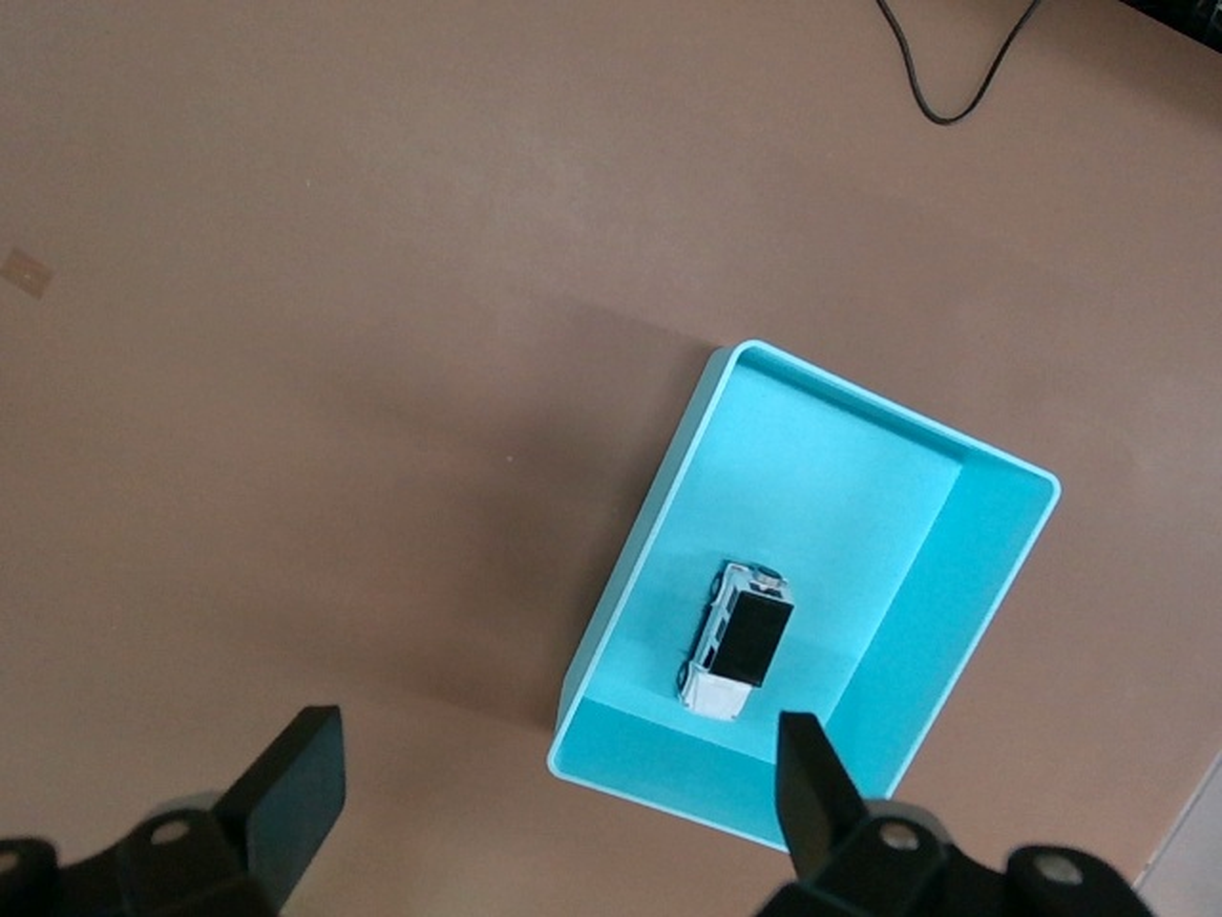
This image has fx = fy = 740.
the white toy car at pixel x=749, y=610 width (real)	58 millimeters
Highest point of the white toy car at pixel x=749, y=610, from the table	54 millimeters
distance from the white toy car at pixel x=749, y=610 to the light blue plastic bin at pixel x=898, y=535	144 millimeters
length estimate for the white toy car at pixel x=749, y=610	124 millimeters
